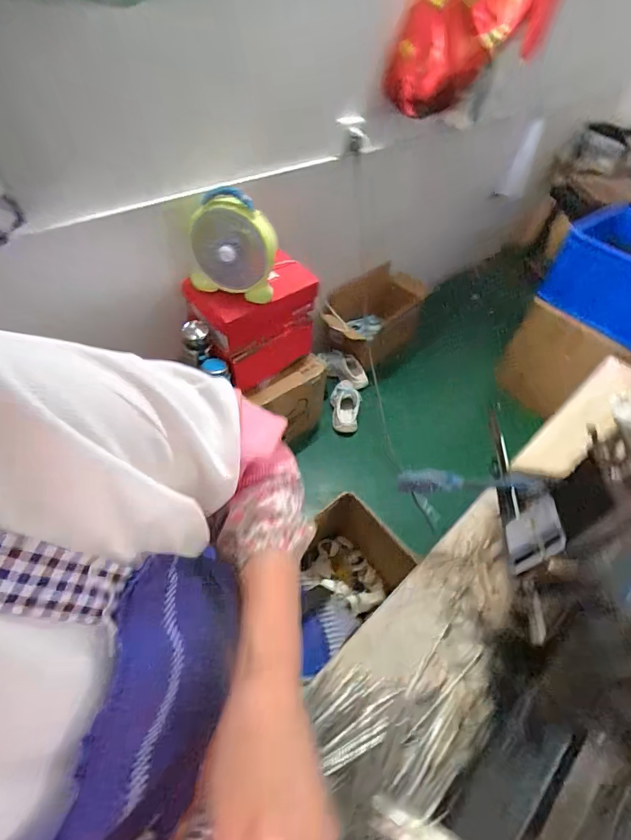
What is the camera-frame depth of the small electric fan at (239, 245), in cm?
104.2
